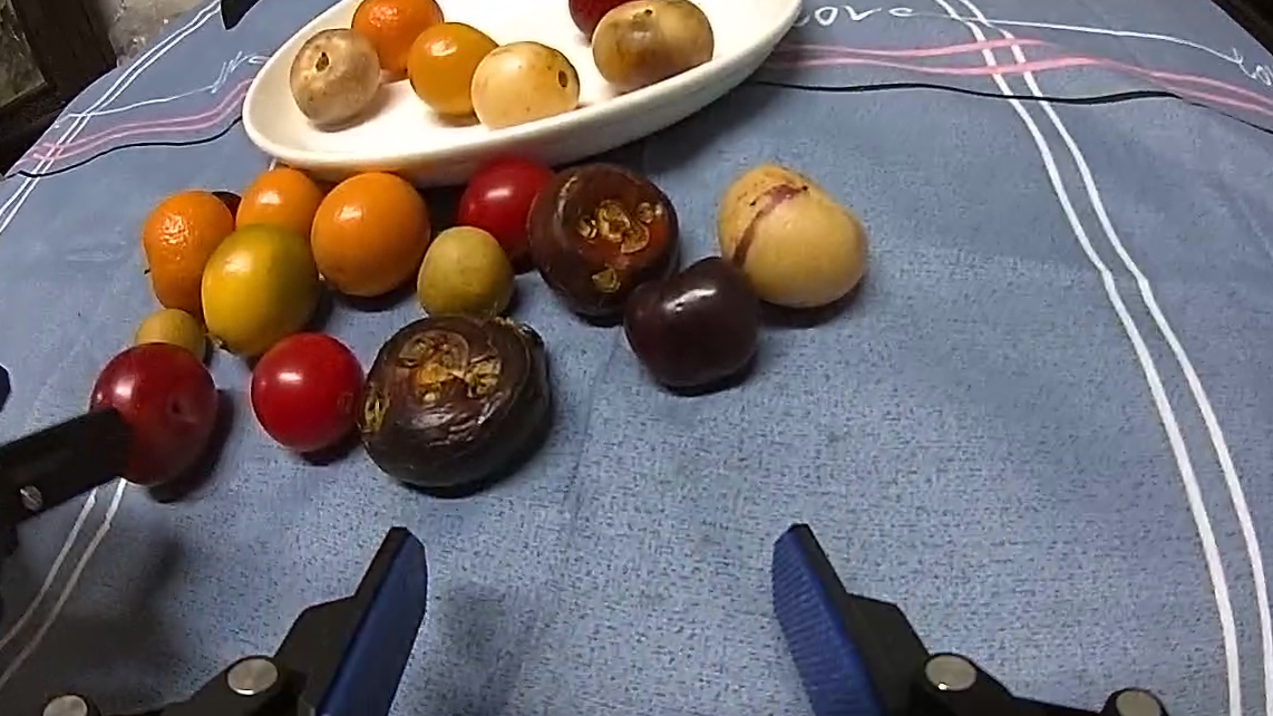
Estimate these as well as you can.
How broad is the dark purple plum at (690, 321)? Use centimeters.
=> 3.0cm
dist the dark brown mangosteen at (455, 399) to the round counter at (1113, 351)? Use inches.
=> 6.5in
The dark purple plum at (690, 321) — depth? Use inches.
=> 6.0in
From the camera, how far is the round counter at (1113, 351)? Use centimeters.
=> 14.3cm
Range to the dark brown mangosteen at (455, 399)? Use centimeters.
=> 14.6cm
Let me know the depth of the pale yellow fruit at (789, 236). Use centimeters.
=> 15.3cm
